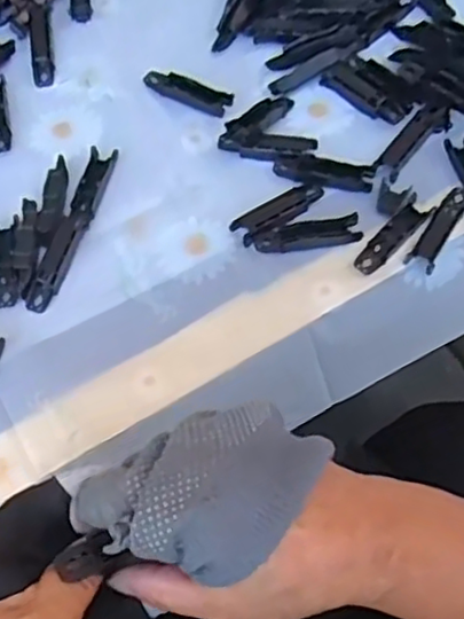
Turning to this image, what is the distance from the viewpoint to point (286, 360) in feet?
1.486

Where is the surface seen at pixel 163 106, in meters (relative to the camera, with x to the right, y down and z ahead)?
(-0.047, -0.135, 0.542)

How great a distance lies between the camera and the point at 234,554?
0.901 ft

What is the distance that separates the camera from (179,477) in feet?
0.929

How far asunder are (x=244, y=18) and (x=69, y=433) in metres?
0.331

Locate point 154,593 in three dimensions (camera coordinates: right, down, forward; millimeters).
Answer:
(-33, 121, 304)

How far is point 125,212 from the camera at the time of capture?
498 mm

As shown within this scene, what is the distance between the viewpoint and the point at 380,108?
531mm

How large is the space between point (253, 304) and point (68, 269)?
4.63 inches

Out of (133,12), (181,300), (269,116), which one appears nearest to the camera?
(181,300)

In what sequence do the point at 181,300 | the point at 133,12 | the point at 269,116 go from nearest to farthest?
the point at 181,300
the point at 269,116
the point at 133,12

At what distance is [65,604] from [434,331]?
11.54 inches

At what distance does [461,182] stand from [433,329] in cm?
9.6

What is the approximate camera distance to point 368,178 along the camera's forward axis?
1.654ft

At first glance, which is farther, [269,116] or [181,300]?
[269,116]

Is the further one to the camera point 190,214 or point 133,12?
point 133,12

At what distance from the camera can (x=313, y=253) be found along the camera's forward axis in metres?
0.478

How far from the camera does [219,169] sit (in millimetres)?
514

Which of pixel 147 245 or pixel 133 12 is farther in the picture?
pixel 133 12

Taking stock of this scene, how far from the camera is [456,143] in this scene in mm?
512

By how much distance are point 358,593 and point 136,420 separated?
0.177 m

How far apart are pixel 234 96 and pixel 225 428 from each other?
0.992ft

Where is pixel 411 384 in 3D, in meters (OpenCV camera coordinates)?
(0.239, 0.104, 0.995)
